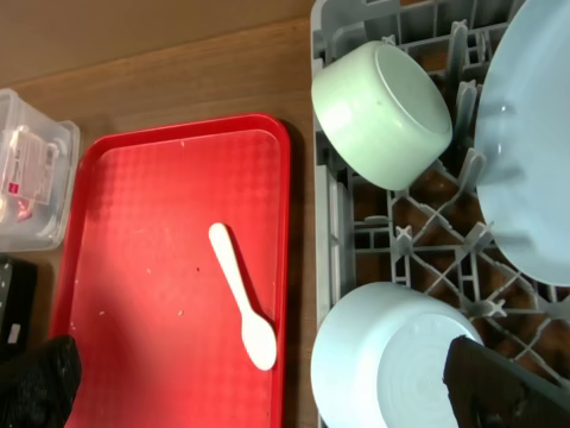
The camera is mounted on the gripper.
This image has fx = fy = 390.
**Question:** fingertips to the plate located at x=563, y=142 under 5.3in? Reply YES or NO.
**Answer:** NO.

